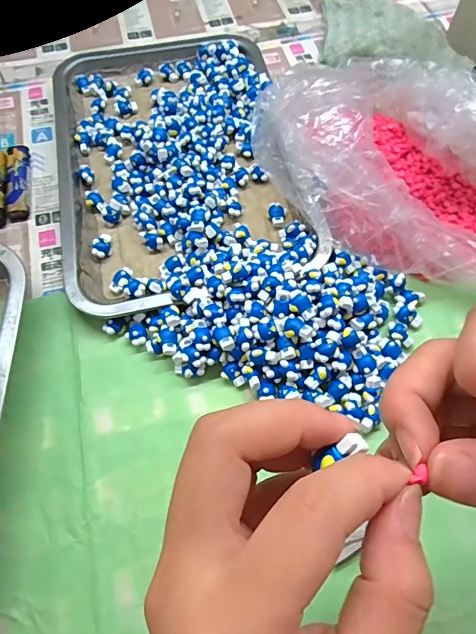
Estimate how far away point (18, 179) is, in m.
0.386
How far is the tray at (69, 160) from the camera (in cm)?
38.7
